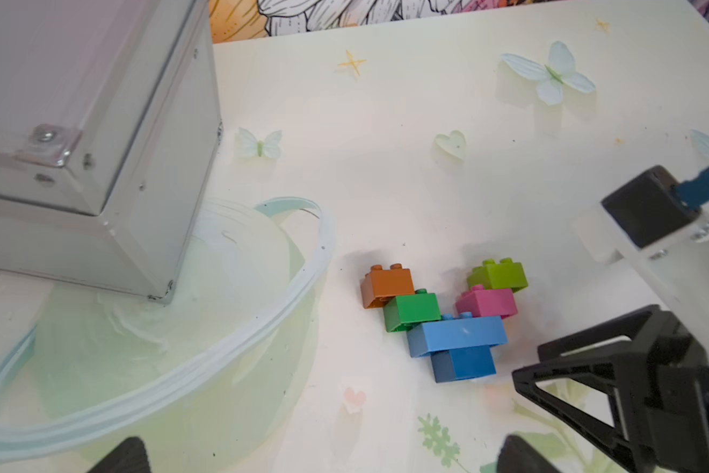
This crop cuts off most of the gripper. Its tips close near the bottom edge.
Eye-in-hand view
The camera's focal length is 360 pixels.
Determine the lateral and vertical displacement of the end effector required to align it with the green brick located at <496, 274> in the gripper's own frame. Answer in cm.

right: 14.1, down: 6.1

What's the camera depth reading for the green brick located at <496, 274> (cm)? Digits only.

29.8

